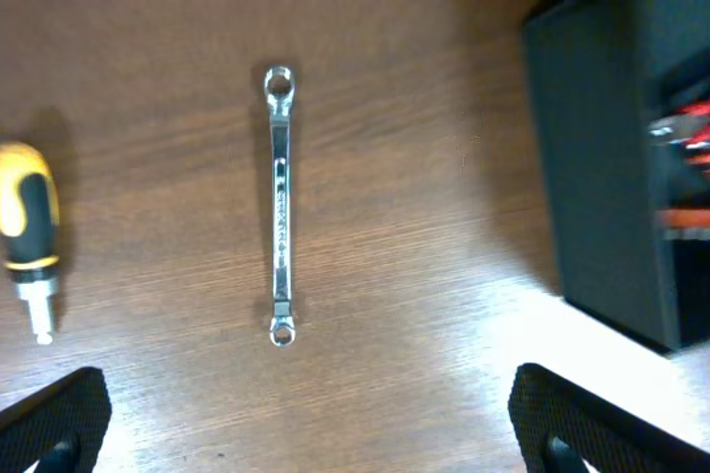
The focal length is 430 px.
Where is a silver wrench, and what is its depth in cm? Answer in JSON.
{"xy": [278, 78], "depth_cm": 24.7}
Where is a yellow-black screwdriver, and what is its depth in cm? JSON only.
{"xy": [24, 195], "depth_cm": 22.2}
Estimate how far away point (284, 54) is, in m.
0.245
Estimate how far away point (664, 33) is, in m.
0.255
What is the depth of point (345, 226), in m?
0.268
